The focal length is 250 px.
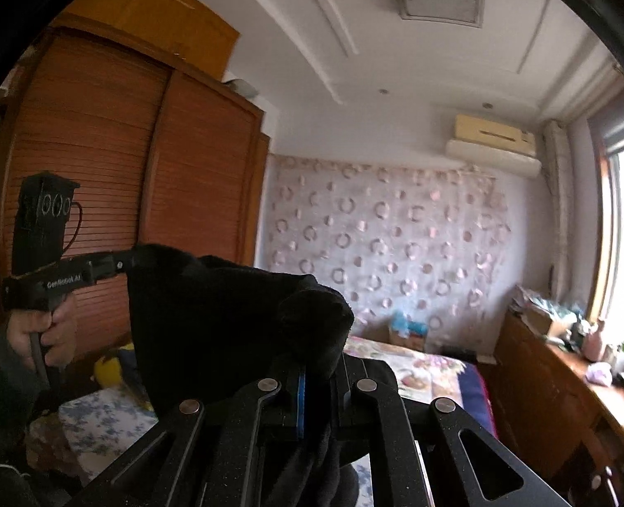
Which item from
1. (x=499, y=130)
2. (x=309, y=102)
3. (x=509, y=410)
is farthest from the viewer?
(x=309, y=102)

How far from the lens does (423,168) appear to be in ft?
6.505

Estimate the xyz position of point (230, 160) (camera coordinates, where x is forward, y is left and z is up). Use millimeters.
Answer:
(1311, 443, 512)

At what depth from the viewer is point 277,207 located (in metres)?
2.458

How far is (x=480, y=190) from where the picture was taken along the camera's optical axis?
5.894 ft

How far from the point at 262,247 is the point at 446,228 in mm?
1702

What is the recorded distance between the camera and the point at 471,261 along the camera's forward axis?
1.851m

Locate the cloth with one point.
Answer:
[218, 316]

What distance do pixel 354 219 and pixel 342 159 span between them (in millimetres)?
564

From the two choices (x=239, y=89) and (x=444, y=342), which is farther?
(x=444, y=342)

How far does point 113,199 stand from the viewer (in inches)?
29.46

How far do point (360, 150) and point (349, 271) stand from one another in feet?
3.589

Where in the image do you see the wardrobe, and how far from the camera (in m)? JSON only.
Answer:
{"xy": [111, 155], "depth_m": 0.697}

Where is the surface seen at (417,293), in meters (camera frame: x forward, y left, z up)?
(2.050, -0.891, -0.333)

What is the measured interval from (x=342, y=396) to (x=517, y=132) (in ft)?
8.391

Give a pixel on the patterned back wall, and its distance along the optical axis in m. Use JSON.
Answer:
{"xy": [383, 245], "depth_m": 2.144}

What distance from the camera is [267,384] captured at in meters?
0.083

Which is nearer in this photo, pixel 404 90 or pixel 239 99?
pixel 239 99

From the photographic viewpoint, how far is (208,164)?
45.91 inches

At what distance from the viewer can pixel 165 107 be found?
33.08 inches
